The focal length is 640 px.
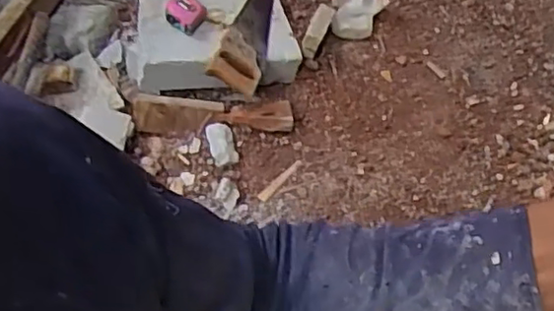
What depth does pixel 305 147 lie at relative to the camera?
1.129 m

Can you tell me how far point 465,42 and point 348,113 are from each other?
30.1 cm

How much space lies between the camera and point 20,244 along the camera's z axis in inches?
8.50

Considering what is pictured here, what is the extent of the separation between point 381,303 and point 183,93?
831 millimetres

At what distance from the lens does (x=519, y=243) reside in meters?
0.340

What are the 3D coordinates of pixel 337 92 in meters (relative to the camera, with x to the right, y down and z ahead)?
(0.114, -0.120, 1.207)

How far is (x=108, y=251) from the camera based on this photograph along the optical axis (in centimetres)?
24.5

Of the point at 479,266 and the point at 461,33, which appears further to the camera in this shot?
the point at 461,33

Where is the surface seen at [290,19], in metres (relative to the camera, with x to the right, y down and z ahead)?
(0.027, -0.273, 1.287)

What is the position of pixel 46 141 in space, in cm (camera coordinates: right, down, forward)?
(-8.4, -0.5, 24.1)

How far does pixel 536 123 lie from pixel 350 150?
37.0 centimetres

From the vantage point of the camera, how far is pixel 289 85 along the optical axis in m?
1.199

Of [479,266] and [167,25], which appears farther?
[167,25]

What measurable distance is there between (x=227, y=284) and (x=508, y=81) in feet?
3.435

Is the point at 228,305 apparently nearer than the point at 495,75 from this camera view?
Yes

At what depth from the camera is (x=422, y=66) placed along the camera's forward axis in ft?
4.074

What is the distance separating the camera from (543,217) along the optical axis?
34.0cm

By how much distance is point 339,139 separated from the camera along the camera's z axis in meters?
1.144

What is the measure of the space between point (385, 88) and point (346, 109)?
96 mm

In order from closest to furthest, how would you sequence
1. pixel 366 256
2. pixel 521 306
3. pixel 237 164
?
1. pixel 521 306
2. pixel 366 256
3. pixel 237 164

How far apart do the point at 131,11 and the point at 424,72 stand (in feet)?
1.908

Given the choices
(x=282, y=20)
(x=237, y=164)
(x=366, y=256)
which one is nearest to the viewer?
(x=366, y=256)

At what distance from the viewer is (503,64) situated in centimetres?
125.8
